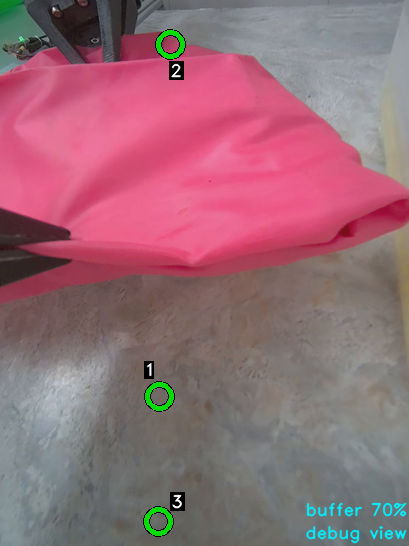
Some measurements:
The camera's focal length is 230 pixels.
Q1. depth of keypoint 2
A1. 16.4 cm.

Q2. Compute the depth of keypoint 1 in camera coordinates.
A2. 13.0 cm.

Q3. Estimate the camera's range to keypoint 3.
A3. 11.0 cm.

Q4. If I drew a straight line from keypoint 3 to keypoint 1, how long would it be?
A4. 4.4 cm.

